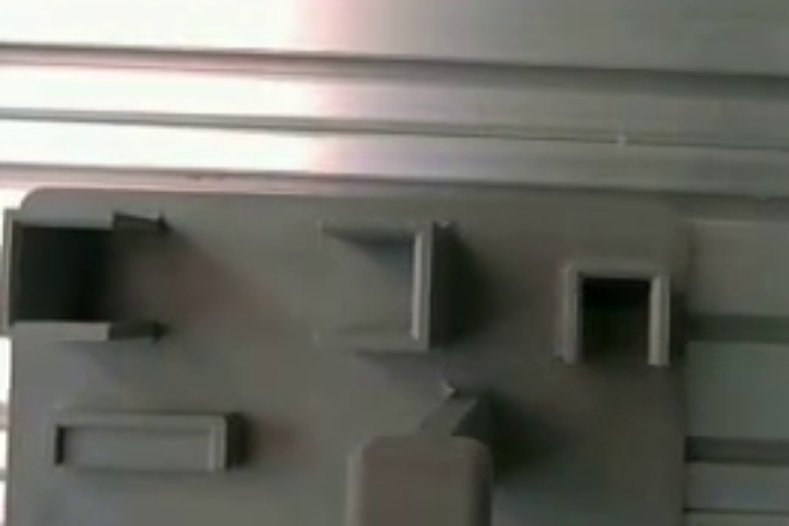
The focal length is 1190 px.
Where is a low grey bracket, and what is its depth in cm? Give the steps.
Position in the image: (614, 303)
Endpoints: (560, 311), (671, 315)
Size in the image = √((671 − 560)² + (315 − 311)²) = 111 px
Actual size ≈ 3.2 cm
Distance from the camera = focal length × actual size / size in the image = 1190 × 3.2 / 111 = 34.3 cm
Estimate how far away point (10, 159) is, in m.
0.392
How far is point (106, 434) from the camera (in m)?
0.373
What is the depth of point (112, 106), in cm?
39.2
